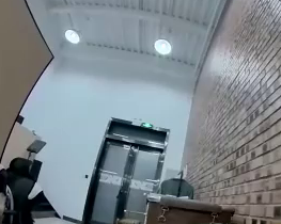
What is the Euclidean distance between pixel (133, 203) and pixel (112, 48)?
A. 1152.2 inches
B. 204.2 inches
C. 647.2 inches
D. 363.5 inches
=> B. 204.2 inches
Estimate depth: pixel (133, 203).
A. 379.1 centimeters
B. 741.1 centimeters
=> A. 379.1 centimeters
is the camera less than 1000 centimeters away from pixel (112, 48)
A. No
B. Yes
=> B. Yes
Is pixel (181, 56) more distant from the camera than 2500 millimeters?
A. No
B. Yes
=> B. Yes
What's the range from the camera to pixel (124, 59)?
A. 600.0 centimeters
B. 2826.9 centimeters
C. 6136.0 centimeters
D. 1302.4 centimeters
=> A. 600.0 centimeters
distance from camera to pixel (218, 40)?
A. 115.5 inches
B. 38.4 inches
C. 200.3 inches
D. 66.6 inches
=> A. 115.5 inches
